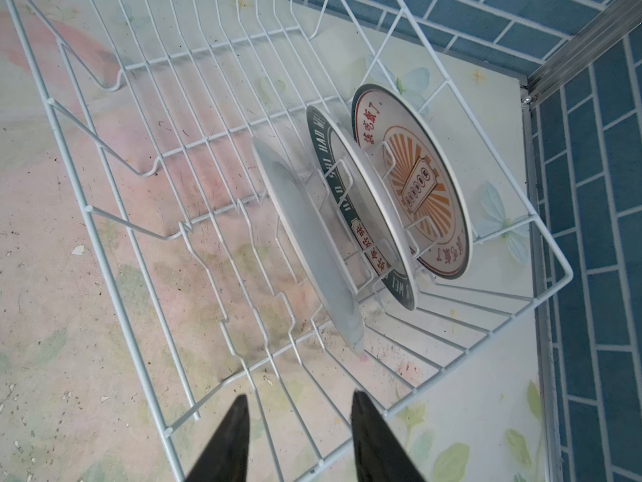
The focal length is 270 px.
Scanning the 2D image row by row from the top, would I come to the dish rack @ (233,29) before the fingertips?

yes

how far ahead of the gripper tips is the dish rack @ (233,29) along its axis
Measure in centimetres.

roughly 40 cm

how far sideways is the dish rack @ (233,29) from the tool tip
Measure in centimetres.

left by 8 cm

